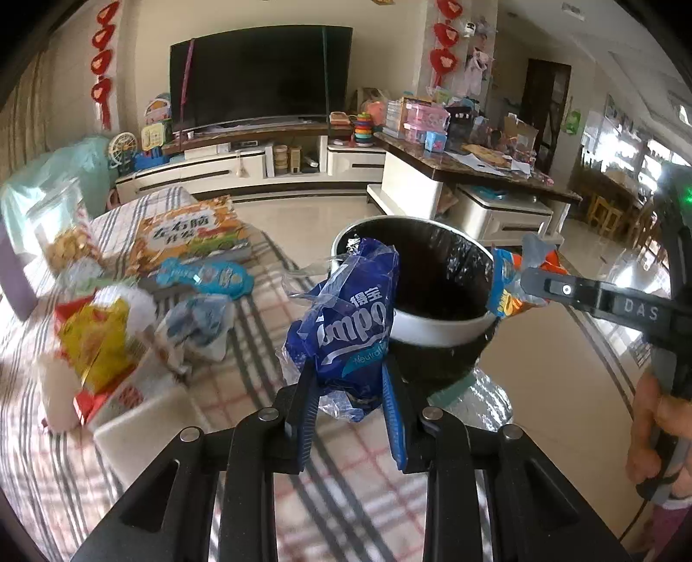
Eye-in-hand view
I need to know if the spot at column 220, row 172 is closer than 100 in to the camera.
Yep

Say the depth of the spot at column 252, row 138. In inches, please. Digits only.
53.1

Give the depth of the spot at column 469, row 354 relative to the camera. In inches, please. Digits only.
9.2

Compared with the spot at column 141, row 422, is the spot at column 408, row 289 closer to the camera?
Nope

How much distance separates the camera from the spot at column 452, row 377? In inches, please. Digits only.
9.9

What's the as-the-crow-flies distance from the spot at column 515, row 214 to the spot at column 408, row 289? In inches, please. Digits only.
44.0

